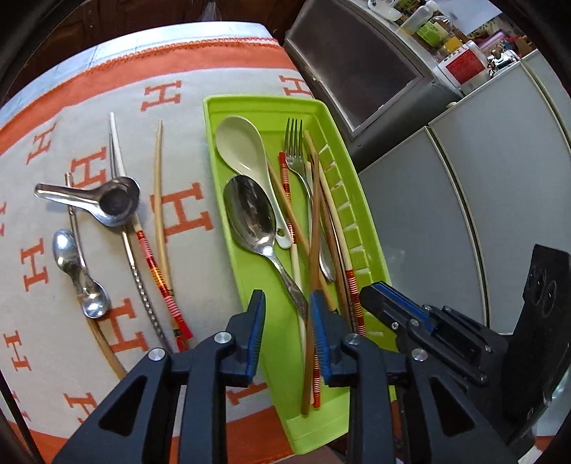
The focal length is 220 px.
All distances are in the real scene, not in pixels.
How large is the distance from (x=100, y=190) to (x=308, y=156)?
7.97 inches

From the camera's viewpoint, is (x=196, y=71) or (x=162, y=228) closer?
(x=162, y=228)

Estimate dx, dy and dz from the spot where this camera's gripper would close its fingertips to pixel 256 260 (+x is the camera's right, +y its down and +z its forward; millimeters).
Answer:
(-23, -20, 47)

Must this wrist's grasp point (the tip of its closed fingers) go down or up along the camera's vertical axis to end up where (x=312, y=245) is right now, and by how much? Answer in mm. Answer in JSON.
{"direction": "up", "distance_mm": 32}

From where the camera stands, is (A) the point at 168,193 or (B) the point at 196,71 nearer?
(A) the point at 168,193

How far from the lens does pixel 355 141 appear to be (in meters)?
0.587

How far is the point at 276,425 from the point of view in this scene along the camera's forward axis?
0.151m

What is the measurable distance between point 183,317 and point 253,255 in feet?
0.252

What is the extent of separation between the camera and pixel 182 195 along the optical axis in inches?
6.65

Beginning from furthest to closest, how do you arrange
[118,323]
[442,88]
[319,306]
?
[442,88] > [118,323] > [319,306]

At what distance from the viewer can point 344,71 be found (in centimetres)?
49.4

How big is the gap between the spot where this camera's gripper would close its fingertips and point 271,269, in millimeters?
53

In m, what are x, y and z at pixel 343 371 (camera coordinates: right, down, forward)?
(0.021, 0.046, 0.067)

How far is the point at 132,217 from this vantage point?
144 millimetres

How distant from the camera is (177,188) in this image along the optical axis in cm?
16.8

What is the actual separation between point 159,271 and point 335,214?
0.160 meters

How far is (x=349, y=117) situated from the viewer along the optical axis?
0.565 m

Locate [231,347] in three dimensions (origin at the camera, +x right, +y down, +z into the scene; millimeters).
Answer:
(-20, 40, 77)

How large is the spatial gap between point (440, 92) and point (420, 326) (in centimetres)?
52.9

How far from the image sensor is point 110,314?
5.04 inches

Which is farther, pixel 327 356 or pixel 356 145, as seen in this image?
pixel 356 145

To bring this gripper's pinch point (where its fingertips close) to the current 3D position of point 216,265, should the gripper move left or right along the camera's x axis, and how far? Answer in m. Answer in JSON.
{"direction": "left", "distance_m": 0.054}

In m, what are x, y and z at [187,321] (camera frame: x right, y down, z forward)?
(-0.075, 0.061, 0.151)

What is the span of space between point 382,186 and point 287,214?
50.4 centimetres

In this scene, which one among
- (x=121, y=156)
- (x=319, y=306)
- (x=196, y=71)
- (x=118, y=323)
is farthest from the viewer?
(x=196, y=71)

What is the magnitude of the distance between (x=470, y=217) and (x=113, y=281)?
60.6 cm

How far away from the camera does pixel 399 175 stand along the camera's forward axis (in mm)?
515
